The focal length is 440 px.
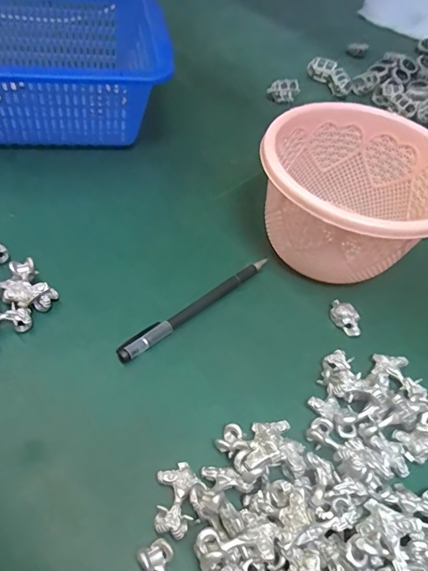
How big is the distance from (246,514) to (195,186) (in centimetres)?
30.5

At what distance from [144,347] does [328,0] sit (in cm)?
68.1

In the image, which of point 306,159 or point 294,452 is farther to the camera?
point 306,159

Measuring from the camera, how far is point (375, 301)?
14.75 inches

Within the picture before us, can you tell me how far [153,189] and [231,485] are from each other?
11.01 inches

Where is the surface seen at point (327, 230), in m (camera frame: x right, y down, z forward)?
(0.078, -0.036, 0.328)

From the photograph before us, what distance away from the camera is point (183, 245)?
390mm

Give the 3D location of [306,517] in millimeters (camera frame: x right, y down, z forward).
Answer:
(46, 117, 214)

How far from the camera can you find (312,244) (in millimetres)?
346

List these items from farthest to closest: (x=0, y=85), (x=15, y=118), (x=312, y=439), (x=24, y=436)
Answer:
(x=15, y=118) → (x=0, y=85) → (x=312, y=439) → (x=24, y=436)

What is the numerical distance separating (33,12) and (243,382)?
0.439m

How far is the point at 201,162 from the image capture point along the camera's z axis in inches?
18.36

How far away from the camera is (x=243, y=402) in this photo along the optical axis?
11.67 inches

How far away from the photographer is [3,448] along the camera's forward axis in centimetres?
24.6

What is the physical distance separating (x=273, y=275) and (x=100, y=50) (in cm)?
33.9

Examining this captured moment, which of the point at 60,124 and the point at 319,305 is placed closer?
the point at 319,305

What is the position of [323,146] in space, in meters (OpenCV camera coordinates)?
(0.092, -0.116, 0.417)

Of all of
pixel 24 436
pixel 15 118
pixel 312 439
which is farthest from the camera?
pixel 15 118

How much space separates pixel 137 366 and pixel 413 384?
0.632 ft

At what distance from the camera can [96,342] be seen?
0.307 meters

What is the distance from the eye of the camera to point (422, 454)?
282 millimetres

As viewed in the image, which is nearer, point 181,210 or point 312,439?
point 312,439

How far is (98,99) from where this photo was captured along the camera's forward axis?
1.327ft
